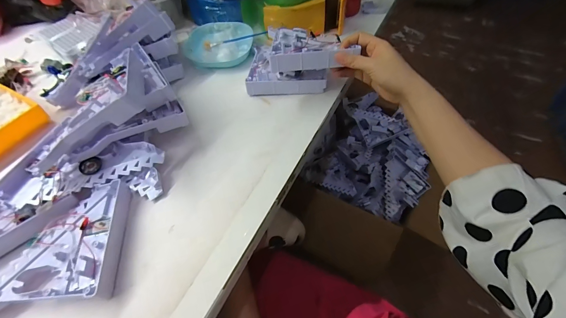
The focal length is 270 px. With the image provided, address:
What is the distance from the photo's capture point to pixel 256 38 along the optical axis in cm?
54.3

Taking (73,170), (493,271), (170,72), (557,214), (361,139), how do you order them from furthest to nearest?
(361,139), (170,72), (73,170), (493,271), (557,214)

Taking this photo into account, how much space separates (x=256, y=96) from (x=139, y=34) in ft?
0.693

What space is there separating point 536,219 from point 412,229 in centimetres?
47.3

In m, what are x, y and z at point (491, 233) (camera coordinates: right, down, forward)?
(0.253, 0.090, 0.322)

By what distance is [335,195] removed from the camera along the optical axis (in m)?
0.781

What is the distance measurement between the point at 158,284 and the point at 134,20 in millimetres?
394

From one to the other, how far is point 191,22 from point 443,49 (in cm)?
151.2

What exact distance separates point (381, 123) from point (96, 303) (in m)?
0.768

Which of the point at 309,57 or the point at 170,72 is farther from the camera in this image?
the point at 170,72

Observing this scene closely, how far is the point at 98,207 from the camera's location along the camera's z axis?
330 millimetres

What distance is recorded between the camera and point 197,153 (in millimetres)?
400

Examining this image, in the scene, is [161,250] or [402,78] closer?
[161,250]

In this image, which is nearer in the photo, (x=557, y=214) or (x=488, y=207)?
(x=557, y=214)

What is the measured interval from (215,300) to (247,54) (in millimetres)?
421

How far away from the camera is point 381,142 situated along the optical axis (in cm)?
80.4

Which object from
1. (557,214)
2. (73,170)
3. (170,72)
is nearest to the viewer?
(557,214)

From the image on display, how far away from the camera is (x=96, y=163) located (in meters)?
0.352

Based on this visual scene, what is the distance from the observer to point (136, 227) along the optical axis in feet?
1.083

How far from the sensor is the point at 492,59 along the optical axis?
1.273 metres

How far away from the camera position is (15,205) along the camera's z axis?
0.319m

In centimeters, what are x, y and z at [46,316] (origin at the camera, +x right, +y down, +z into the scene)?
(-24.9, 16.5, 27.9)

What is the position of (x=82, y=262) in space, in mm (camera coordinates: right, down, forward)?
(-211, 109, 280)
